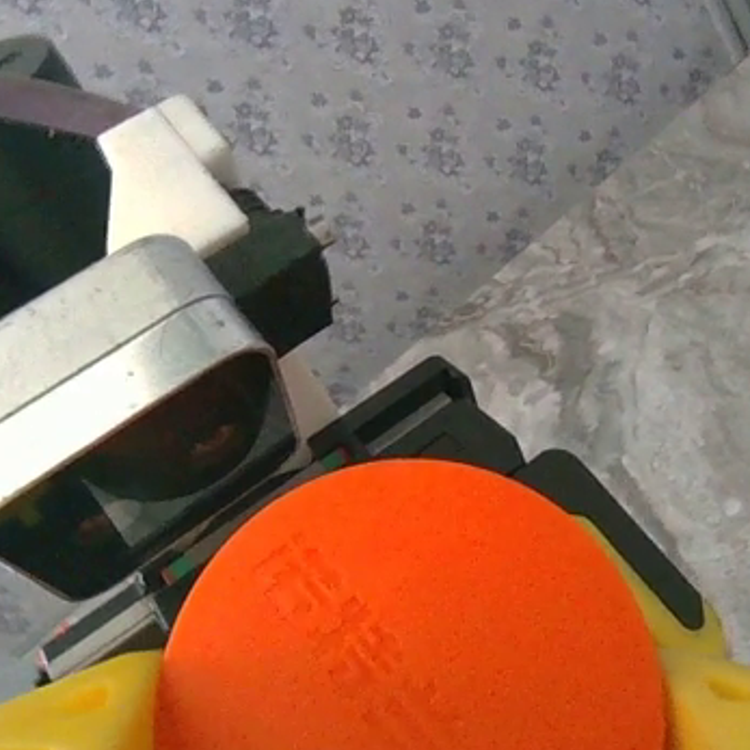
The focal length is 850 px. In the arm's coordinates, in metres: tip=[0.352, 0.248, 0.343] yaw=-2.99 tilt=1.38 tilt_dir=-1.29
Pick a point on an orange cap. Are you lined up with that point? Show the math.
Orange cap: at (413, 690)
Going straight down, the gripper lands at: (414, 696)
Error right in the image ≈ 0.009 m
Error up in the image ≈ -0.008 m
Image right, in the arm's axes = (cos(yaw), sin(yaw)) = (cos(-2.99), sin(-2.99)) = (-0.989, -0.151)
Image up, in the arm's axes = (-sin(yaw), cos(yaw)) = (0.151, -0.989)
Move = error right * image right + error up * image up = 0.009 * (-0.989, -0.151) + (-0.008) * (0.151, -0.989) = (-0.010, 0.007) m
Goal = tip + move = (0.352, 0.248) + (-0.010, 0.007) = (0.342, 0.255) m
Length of the move = sqrt((-0.010)^2 + 0.007^2) = 0.012 m
Lined up (within 0.02 m)? 0.012 < 0.02, so yes
